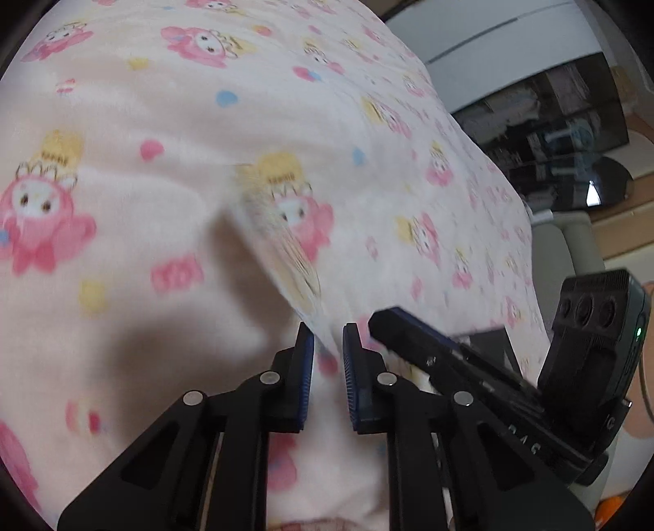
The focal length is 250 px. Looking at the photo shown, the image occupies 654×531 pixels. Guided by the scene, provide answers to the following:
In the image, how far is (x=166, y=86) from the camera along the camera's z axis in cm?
12.2

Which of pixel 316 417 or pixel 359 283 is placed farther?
pixel 359 283

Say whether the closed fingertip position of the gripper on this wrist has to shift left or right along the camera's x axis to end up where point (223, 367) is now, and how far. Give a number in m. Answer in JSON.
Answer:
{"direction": "left", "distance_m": 0.062}

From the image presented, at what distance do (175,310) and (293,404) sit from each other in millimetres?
93

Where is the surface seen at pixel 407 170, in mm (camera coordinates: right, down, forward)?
(117, -136, 328)

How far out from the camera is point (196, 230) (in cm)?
14.1

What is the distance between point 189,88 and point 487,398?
0.846 feet

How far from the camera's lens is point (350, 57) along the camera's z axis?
352mm

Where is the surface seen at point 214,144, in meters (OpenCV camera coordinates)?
(-0.079, -0.087, 0.152)

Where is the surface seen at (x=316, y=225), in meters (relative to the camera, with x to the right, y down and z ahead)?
(-0.007, -0.035, 0.217)

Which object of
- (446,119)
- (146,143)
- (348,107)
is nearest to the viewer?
(146,143)

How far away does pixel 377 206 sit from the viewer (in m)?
0.290

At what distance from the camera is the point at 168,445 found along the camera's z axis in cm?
4.8

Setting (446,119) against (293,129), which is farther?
(446,119)

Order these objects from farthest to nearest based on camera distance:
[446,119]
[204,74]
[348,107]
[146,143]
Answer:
[446,119] → [348,107] → [204,74] → [146,143]

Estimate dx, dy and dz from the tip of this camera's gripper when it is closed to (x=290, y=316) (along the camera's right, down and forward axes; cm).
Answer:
(-2.5, 0.2, 4.9)

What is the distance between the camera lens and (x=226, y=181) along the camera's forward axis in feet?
0.524

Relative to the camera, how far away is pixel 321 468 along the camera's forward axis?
0.144 metres

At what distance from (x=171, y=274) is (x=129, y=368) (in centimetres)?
6.1

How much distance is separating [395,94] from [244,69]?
38.0 centimetres

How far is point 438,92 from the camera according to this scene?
4.154ft

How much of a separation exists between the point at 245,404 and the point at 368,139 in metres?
0.269

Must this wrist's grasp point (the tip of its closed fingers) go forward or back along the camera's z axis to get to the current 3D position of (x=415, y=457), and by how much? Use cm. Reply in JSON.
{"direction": "back", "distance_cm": 8.6}

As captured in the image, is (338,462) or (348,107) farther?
(348,107)

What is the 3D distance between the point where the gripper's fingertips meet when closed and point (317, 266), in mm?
91

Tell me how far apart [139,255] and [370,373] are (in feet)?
0.429

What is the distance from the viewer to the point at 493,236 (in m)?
0.642
